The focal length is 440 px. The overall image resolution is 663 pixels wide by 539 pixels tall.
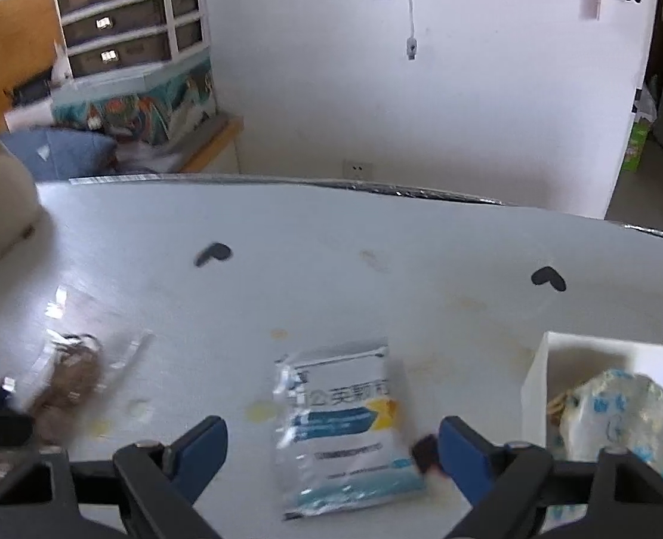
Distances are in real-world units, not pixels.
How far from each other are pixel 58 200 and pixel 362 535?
1.573ft

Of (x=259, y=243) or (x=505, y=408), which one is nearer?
(x=505, y=408)

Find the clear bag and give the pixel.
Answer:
(71, 377)

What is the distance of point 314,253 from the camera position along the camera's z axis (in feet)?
1.112

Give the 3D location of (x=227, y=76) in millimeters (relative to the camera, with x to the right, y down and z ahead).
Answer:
(-295, -557, 1168)

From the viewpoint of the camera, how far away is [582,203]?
115.4 cm

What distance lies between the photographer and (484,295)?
0.295 m

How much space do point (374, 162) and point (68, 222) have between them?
960 millimetres

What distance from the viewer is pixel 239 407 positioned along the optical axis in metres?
0.238

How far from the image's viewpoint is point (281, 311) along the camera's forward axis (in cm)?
29.5

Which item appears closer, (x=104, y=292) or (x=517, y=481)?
(x=517, y=481)

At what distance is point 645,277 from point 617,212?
173.5cm

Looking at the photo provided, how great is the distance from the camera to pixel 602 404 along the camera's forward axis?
164mm

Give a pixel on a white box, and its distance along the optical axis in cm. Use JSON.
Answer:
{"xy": [536, 377], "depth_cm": 19.7}

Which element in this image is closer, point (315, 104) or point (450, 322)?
point (450, 322)

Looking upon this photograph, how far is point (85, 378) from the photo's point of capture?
0.253m

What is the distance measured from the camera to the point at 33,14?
978mm

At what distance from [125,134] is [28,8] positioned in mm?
655

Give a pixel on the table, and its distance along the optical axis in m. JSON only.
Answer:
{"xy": [387, 258], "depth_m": 0.329}

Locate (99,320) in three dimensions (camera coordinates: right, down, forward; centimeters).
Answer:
(-17.3, 3.5, 29.8)
